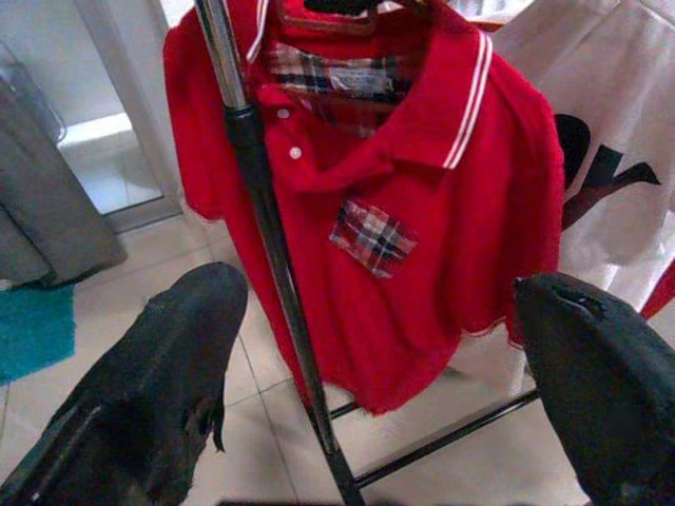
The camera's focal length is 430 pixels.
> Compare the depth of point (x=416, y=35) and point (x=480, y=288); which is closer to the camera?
point (x=416, y=35)
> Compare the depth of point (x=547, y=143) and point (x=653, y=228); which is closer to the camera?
point (x=547, y=143)
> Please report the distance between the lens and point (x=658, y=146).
Somewhere near 33.0 centimetres.
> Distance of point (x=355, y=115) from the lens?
It's 36.7 centimetres away.
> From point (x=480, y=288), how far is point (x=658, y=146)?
roughly 18.3 centimetres
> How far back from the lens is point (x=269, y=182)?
Around 36.3 centimetres.
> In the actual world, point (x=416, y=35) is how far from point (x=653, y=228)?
Looks like 26.2 centimetres.
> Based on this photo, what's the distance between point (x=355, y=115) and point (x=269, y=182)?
Estimated: 9.4 centimetres.
